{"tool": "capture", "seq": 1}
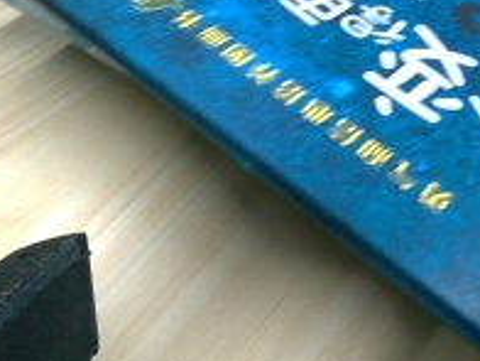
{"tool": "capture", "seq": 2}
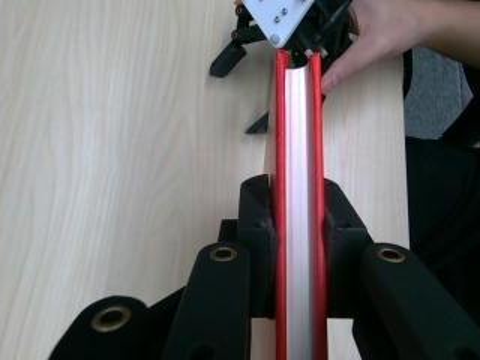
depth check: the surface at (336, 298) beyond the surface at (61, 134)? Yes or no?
no
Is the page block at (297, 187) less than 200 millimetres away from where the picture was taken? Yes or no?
yes
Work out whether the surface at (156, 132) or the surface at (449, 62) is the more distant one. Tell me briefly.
That's the surface at (449, 62).
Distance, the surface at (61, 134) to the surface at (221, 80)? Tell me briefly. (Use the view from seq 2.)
The distance is about 173 millimetres.
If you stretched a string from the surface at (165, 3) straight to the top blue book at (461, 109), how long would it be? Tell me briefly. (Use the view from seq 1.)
It's about 95 millimetres.
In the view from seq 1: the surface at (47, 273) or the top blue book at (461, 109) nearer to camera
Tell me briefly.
The surface at (47, 273) is nearer the lens.
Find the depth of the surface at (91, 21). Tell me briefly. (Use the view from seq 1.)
162 millimetres, roughly.
